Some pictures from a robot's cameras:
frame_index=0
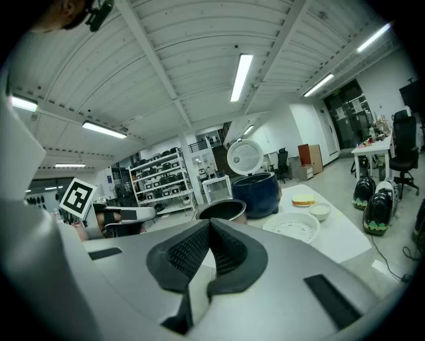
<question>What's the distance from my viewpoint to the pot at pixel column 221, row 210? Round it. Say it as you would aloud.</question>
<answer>fifty-two centimetres</answer>
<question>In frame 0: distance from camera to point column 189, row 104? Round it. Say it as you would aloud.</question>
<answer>two hundred thirty-nine centimetres</answer>
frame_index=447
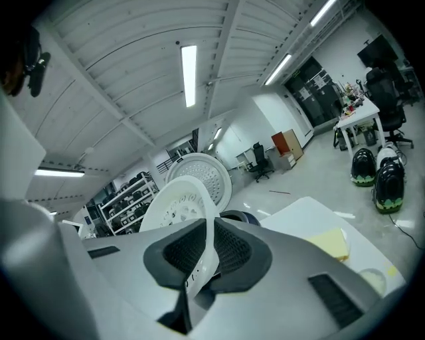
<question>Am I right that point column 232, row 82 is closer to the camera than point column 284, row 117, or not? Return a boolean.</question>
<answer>true</answer>
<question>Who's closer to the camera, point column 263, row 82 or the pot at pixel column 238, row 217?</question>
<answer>the pot at pixel column 238, row 217</answer>
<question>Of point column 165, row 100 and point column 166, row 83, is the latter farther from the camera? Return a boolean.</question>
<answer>false</answer>
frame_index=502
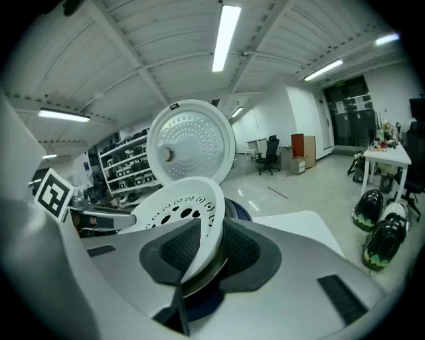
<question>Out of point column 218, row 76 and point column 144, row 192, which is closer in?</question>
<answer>point column 218, row 76</answer>
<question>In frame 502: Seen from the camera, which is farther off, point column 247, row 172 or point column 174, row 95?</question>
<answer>point column 247, row 172</answer>
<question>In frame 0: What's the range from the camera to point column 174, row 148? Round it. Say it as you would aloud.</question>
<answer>three hundred one centimetres</answer>
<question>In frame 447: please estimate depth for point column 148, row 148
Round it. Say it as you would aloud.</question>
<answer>two hundred eighty-three centimetres</answer>
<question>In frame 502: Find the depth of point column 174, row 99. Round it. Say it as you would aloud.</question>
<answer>two hundred fifty-three centimetres</answer>
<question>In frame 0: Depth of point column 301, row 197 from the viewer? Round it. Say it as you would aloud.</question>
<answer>forty-five centimetres</answer>
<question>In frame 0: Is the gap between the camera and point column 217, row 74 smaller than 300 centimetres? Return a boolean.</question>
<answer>true</answer>
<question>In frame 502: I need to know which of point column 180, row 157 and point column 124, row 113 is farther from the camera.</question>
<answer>point column 124, row 113</answer>
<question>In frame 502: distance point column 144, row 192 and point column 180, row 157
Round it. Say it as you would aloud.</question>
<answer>three hundred sixty-five centimetres</answer>
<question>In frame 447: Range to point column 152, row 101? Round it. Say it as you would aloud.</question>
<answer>one hundred fifty-five centimetres</answer>
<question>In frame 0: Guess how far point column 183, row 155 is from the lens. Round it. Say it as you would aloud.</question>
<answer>three hundred thirty-eight centimetres</answer>
